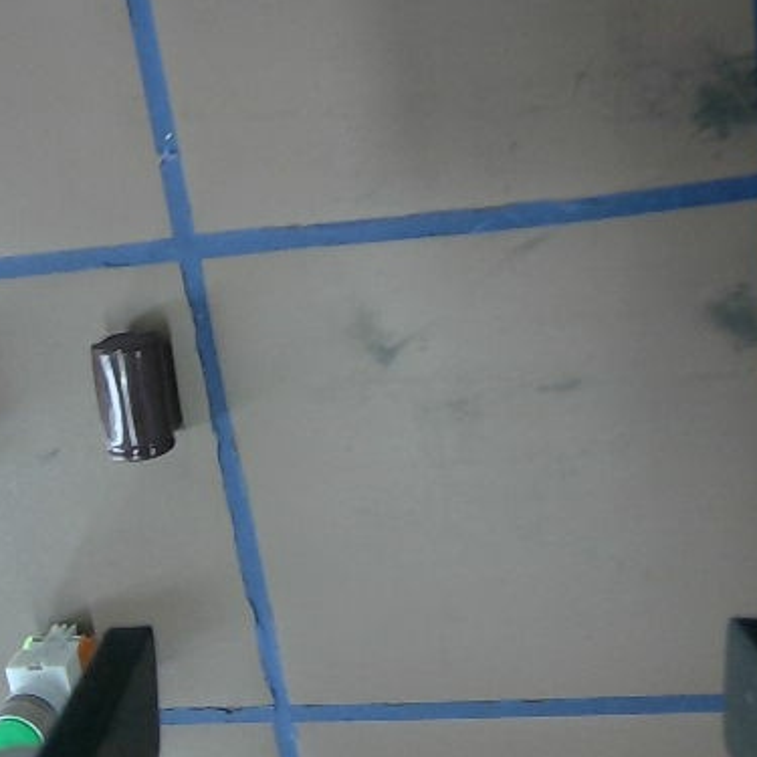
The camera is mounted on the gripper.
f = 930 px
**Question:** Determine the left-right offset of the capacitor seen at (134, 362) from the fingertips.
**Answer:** Should be 10.8 centimetres to the left.

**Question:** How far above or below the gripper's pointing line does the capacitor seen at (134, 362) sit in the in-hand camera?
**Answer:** Around 1.1 centimetres up, I think.

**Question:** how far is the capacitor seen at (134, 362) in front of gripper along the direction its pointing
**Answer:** 23.5 centimetres in the pointing direction.

